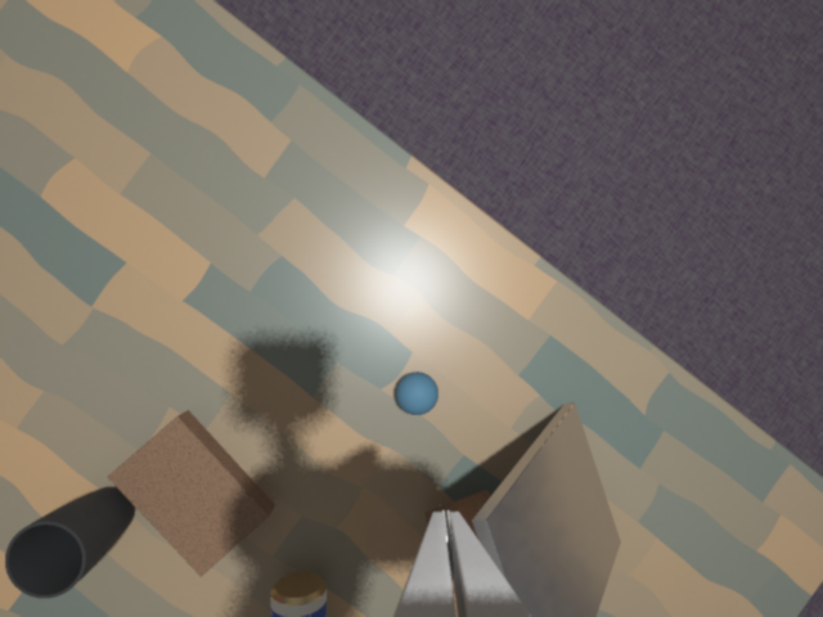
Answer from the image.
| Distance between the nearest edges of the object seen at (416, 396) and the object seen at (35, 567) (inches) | 10.9 |
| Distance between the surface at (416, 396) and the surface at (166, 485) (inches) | 9.9 |
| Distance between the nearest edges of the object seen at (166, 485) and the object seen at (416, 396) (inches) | 6.4 |
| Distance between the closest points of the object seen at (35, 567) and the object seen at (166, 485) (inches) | 0.4 |
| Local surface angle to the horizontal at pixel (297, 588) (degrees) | 90 |
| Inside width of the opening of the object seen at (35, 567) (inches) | 2.2 |
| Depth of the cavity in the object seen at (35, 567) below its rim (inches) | 3.7 |
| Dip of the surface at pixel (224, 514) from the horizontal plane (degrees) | 0 |
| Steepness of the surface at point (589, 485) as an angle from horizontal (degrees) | 51 |
